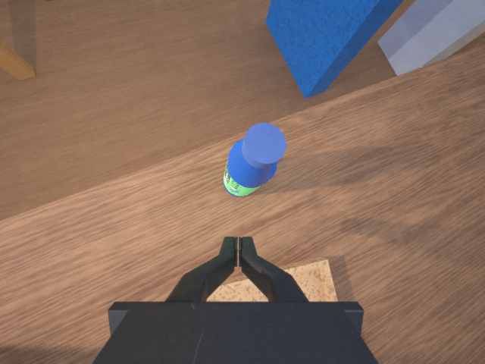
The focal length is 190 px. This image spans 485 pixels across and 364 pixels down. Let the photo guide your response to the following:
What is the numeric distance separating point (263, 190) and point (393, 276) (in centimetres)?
22.8

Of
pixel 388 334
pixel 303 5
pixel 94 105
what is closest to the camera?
pixel 388 334

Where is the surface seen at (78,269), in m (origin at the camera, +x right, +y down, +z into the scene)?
(-0.192, 0.103, 0.226)

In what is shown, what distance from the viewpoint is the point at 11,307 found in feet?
0.691

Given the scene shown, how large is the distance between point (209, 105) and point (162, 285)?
926 millimetres

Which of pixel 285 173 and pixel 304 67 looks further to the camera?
pixel 304 67

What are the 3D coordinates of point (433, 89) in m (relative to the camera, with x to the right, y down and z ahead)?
(0.356, -0.171, 0.358)

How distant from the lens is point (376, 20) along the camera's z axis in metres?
0.683

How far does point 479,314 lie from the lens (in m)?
0.289

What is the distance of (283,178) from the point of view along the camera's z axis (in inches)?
11.15

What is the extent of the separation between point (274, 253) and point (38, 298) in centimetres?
27.9

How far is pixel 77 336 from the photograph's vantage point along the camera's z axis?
21.4 cm

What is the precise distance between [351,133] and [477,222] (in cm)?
25.6

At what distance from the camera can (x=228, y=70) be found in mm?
1050

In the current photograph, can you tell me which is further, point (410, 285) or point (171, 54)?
point (171, 54)

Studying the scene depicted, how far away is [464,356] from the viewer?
274 millimetres

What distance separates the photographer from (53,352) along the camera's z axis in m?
0.209
